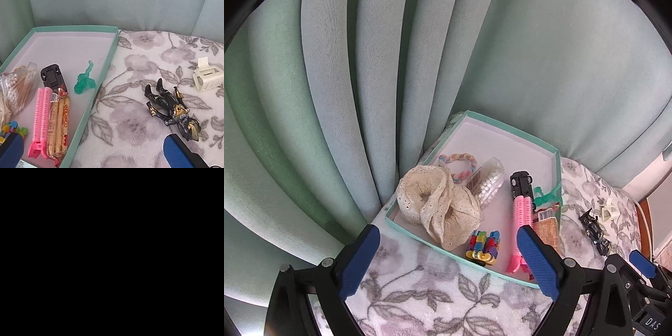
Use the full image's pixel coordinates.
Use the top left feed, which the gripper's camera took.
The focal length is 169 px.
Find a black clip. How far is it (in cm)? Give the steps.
Pixel: (51, 76)
Endpoints: (43, 83), (62, 76)
Span in pixels = √((62 − 43)² + (83 − 76)²) = 20 px
Actual span ≈ 3.5 cm
Distance from the camera = focal length × actual span ÷ span in pixels = 169 × 3.5 ÷ 20 = 29.6 cm
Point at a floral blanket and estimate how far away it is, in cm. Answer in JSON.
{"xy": [144, 165], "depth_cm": 19.2}
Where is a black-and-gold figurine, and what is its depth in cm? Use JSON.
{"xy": [172, 108], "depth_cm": 20.7}
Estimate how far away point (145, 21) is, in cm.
33.3
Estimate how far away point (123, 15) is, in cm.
33.7
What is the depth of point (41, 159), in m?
0.223
